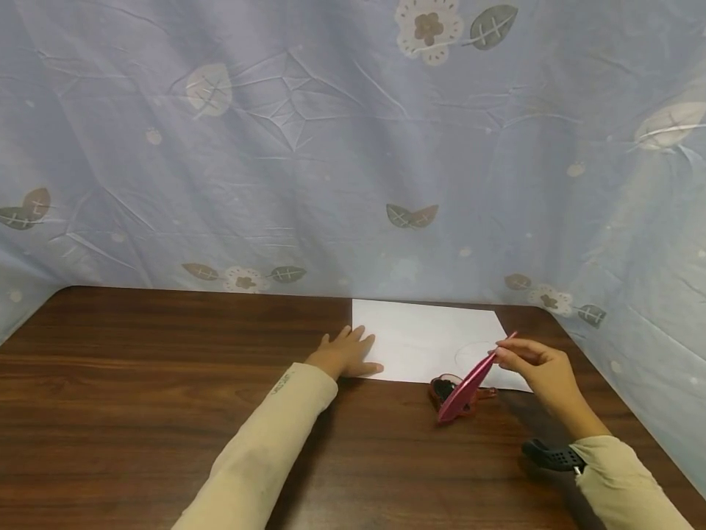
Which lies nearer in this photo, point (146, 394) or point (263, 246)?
point (146, 394)

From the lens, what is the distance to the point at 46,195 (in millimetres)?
521

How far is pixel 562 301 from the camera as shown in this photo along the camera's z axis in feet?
2.40

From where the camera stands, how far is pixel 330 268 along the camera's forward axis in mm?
683

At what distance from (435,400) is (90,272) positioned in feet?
2.16

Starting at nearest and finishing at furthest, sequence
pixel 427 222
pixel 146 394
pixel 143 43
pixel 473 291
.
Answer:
pixel 143 43 → pixel 146 394 → pixel 427 222 → pixel 473 291

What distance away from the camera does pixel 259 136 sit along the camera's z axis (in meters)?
0.49

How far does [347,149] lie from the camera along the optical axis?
1.690ft

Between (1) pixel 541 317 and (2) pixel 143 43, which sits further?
(1) pixel 541 317

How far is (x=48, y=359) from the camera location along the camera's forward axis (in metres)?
0.52

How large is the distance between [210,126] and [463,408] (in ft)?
1.86

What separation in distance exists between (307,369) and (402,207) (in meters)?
0.33

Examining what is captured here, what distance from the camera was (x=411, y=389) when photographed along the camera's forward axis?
1.852ft

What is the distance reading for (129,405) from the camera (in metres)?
0.47

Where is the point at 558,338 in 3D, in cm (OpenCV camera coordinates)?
(39.8, 15.8, 72.1)

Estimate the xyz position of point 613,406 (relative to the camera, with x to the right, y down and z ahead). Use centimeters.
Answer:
(42.2, 25.4, 60.8)

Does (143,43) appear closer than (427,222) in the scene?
Yes

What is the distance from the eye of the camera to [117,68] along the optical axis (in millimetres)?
416

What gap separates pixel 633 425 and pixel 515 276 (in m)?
0.31

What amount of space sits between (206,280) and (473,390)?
1.687ft

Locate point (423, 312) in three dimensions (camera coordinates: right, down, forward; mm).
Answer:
(146, 110, 757)

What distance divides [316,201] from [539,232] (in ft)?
1.30

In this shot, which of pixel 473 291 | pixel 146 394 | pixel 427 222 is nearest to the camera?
pixel 146 394
